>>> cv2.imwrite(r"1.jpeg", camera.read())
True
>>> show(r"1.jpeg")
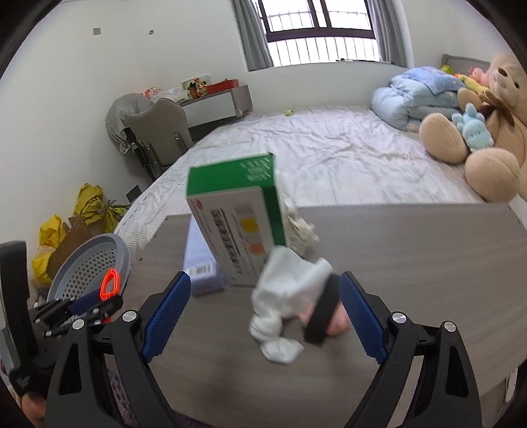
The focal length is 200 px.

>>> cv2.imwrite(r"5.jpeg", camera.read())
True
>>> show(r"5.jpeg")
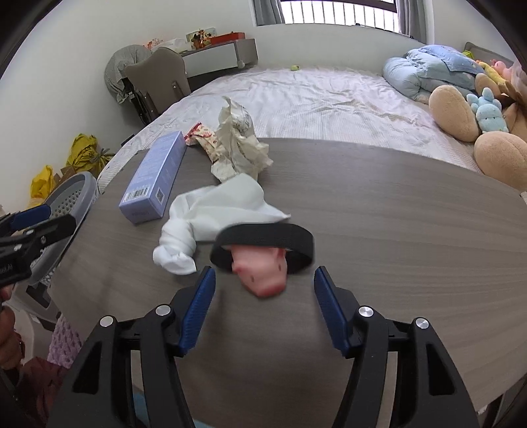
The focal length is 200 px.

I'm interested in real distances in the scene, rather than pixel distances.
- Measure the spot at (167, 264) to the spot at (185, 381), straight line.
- approximately 84 millimeters
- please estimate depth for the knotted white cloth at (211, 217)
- approximately 157 millimeters
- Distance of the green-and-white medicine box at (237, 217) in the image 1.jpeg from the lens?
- approximately 166 millimeters
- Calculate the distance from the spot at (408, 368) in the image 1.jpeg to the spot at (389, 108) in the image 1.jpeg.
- approximately 1242 millimeters
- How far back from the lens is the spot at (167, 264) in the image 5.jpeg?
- approximately 124 millimeters
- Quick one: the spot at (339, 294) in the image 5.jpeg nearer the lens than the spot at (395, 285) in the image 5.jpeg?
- yes
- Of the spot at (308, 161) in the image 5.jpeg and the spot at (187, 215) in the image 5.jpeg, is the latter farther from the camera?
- no
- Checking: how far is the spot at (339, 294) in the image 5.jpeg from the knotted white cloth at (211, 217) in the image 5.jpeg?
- approximately 111 millimeters
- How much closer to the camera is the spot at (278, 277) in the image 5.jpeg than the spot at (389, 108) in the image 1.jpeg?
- 709 millimeters
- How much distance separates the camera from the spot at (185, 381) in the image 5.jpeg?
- approximately 98 millimeters
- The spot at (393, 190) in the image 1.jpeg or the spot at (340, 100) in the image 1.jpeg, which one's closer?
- the spot at (393, 190) in the image 1.jpeg
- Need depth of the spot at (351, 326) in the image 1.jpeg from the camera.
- approximately 167 millimeters
